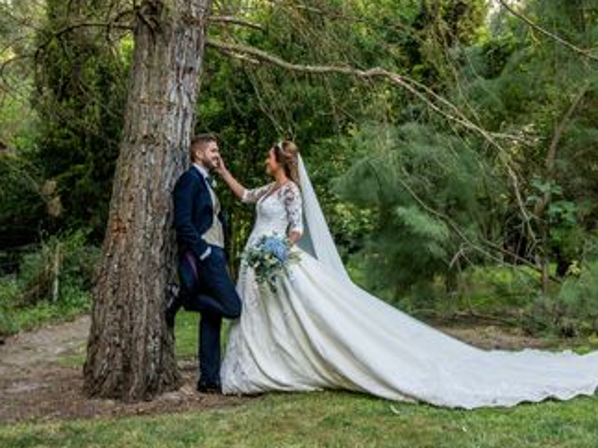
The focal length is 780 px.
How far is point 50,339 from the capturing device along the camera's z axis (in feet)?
31.5

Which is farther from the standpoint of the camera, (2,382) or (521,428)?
(2,382)

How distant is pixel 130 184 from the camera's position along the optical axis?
590 cm

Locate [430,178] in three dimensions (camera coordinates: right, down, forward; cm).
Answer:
(156, -54, 909)

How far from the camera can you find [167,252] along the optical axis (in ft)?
19.7

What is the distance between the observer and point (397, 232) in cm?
931

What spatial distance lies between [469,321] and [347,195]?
243cm

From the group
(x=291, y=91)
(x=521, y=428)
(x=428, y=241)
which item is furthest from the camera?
(x=291, y=91)

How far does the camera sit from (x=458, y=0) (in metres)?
6.79

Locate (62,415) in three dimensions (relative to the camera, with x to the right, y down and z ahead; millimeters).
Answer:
(-1619, 1312, 5535)

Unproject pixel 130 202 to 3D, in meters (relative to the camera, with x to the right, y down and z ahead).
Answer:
(-1.25, -0.16, 5.89)

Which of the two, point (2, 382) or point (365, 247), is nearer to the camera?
point (2, 382)

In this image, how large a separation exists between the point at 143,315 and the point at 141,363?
0.35 m

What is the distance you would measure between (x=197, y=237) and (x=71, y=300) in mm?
7141

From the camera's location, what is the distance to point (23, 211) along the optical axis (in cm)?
1432

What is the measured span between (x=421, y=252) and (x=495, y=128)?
204cm

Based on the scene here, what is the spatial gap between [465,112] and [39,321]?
660 centimetres

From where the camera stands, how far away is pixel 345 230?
1258cm

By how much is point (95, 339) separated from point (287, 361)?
4.90ft

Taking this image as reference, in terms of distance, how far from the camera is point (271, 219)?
6.67 m

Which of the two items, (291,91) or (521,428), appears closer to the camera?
(521,428)

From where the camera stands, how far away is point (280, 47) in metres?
10.6

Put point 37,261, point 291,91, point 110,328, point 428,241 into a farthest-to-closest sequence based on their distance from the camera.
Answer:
point 37,261, point 291,91, point 428,241, point 110,328
